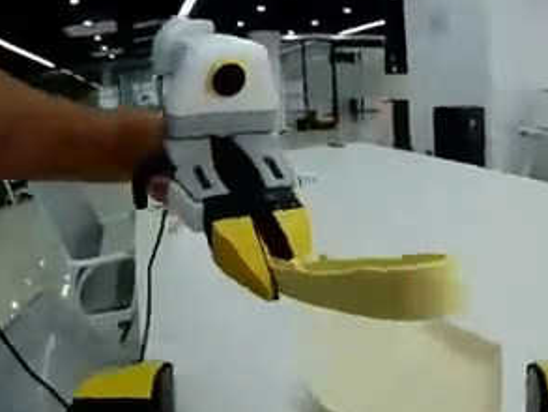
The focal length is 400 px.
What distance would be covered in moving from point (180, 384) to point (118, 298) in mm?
1094

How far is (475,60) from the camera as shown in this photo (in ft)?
8.749

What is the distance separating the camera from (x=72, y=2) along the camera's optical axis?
14.337 feet

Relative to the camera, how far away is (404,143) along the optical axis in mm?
3782

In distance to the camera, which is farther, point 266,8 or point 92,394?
point 266,8

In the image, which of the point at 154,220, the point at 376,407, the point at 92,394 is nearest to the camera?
the point at 92,394

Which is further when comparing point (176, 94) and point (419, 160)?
point (419, 160)

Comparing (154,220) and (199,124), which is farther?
(154,220)

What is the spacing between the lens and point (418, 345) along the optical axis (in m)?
0.448

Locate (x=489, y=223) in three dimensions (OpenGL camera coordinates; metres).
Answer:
(0.488, -0.043, -0.809)

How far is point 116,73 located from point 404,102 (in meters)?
4.899

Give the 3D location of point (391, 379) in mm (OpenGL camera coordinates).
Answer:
(125, -197, -401)

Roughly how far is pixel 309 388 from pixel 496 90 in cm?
294.7

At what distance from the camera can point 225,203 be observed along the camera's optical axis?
0.221 metres

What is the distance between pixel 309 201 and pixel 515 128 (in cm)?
247.0

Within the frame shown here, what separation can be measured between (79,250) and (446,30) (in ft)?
10.222

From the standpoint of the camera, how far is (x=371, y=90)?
18.000 feet

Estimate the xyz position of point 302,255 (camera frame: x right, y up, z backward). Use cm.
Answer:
(1.4, -2.5, -19.7)

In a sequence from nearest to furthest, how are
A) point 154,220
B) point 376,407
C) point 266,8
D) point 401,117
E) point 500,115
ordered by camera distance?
point 376,407
point 154,220
point 500,115
point 401,117
point 266,8

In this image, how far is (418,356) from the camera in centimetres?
42.8

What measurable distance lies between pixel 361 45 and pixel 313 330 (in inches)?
228.98

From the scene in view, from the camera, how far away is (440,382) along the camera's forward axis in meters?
0.375

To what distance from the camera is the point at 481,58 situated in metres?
2.609
